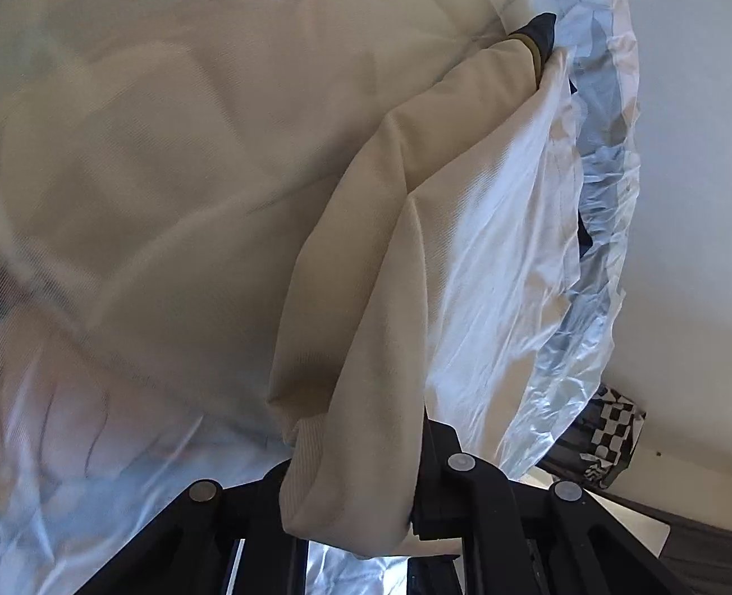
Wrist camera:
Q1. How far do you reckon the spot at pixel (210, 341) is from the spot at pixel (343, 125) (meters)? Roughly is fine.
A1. My estimate is 0.10 m.

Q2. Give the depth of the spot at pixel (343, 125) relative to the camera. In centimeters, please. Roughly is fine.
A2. 13 cm from the camera.

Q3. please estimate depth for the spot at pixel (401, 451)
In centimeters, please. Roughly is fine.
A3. Depth: 8 cm.

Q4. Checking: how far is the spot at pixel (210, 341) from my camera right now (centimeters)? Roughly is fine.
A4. About 12 cm.

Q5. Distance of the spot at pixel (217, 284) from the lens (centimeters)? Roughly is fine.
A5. The depth is 11 cm.

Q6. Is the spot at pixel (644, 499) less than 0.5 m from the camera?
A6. Nope.

